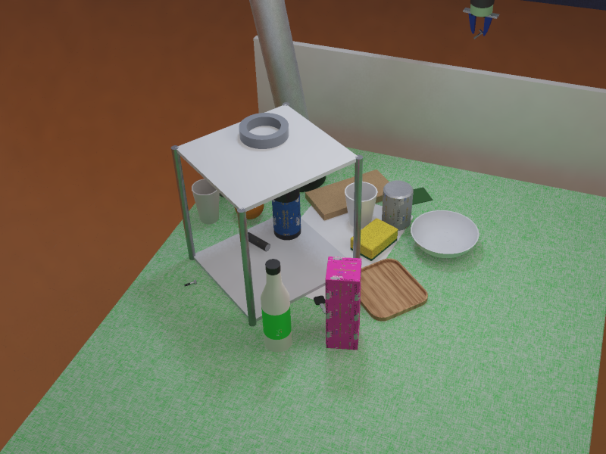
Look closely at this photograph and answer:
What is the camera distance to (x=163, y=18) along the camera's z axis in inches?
170.90

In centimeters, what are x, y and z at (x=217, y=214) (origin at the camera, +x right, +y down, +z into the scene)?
(-22.0, -3.2, 198.1)

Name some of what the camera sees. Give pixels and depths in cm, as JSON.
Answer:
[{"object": "bottle", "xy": [287, 216], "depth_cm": 186.3}, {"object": "battery", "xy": [258, 242], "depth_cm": 188.1}]

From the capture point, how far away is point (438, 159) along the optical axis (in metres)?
2.23

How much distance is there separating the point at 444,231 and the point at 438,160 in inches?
14.69

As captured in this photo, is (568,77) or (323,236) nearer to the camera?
(323,236)

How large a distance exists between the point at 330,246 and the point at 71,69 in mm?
2513

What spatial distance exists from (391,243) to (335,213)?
0.17 m

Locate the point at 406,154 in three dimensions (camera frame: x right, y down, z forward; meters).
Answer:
(0.305, -0.213, 2.264)

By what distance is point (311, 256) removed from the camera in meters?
1.86

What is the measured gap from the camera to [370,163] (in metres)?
2.17

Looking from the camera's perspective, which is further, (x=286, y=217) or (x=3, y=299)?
(x=3, y=299)

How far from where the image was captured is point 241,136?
66.05 inches

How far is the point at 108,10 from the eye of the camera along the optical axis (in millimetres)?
4445

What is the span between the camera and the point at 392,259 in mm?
1847

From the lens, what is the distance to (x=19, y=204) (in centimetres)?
306.0

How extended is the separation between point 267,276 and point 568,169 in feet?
3.31

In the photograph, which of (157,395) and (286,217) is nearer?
(157,395)
